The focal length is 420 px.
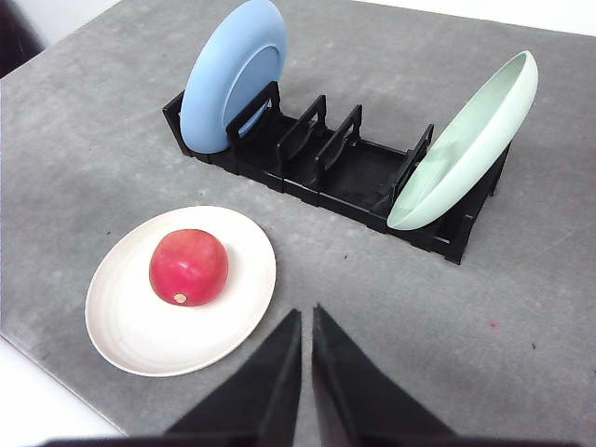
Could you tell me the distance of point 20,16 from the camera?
1546mm

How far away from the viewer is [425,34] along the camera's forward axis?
0.723 meters

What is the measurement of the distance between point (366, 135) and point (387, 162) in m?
0.066

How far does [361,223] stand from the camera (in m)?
0.495

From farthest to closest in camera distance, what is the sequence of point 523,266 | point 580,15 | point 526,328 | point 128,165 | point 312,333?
point 580,15 > point 128,165 > point 523,266 > point 526,328 > point 312,333

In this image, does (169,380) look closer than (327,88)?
Yes

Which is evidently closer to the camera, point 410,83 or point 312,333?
point 312,333

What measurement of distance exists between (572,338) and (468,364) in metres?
0.099

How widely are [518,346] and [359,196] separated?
0.232m

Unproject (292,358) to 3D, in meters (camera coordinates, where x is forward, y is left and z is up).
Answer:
(0.093, 0.003, -0.030)

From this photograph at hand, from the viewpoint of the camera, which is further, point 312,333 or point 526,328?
point 526,328

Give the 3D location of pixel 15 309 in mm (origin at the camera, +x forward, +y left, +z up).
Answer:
(478, 329, -99)

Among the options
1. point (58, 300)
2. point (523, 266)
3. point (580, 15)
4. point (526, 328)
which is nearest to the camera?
point (526, 328)

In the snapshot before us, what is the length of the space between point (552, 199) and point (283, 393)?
49.7cm

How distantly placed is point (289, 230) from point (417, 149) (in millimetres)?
175

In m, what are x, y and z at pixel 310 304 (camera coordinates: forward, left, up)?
(0.440, -0.005, -0.086)

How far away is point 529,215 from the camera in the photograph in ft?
1.555

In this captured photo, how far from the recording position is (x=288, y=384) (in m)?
0.085

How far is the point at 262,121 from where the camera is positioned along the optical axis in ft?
1.927

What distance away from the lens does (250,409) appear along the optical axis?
0.240 ft

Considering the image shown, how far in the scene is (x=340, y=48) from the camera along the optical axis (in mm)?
728

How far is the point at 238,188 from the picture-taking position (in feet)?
1.819

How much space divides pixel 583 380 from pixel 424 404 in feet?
0.456
